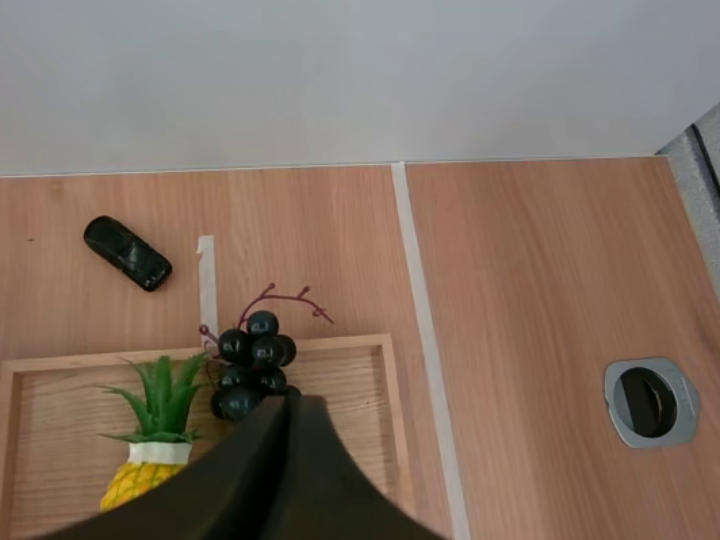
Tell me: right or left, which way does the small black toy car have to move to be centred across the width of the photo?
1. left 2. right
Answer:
2.
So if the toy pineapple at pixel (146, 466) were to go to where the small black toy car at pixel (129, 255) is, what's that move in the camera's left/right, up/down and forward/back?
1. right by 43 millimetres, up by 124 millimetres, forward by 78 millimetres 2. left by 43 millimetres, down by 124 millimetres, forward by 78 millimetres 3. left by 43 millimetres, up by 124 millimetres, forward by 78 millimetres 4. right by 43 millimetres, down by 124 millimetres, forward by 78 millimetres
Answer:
3.
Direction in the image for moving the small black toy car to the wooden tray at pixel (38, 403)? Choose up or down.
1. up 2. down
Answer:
2.
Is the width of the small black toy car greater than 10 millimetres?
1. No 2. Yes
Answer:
2.
